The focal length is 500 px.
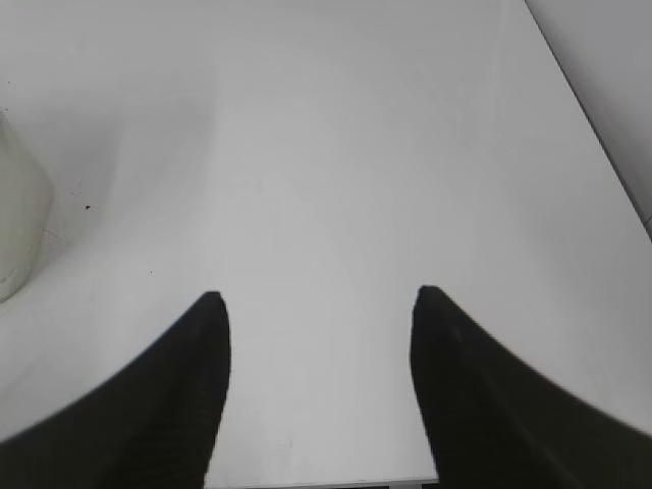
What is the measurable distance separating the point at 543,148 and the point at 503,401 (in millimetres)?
425

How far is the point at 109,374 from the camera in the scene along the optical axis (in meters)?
0.328

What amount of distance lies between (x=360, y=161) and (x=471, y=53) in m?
0.199

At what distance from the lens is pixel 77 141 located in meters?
0.448

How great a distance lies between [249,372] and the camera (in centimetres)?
32.9

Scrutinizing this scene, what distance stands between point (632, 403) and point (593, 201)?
0.550 feet

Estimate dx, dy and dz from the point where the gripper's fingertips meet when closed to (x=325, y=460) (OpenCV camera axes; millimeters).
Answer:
(0, 114, 177)

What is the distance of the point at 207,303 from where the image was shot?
0.110 m

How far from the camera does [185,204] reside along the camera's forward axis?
409 millimetres

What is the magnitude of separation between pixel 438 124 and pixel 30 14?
0.468 meters

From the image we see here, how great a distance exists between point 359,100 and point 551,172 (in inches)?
7.38

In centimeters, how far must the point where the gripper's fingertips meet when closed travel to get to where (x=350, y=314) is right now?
23.6

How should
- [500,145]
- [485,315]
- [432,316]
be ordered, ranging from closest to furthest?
[432,316]
[485,315]
[500,145]

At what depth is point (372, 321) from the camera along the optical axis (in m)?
0.351

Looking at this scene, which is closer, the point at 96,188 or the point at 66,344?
the point at 66,344

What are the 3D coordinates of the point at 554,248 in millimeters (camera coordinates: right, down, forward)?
(175, 17, 390)

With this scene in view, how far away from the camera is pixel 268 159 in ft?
1.442

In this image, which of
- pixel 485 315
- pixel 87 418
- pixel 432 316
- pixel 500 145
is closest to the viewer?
pixel 87 418

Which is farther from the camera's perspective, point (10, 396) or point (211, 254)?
point (211, 254)

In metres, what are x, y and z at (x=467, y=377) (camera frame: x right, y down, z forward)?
(0.023, 0.025, 0.083)

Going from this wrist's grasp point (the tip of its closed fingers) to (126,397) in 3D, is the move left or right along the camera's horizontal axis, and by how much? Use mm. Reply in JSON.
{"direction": "left", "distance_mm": 29}

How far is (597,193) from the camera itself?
16.65 inches

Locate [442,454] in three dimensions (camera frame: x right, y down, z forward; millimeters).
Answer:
(23, 46, 100)

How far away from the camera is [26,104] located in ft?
1.559

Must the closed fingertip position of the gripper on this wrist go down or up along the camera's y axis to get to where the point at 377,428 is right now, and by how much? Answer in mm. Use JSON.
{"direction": "down", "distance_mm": 99}

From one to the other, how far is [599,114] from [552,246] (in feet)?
0.646

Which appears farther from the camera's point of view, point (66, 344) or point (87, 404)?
point (66, 344)
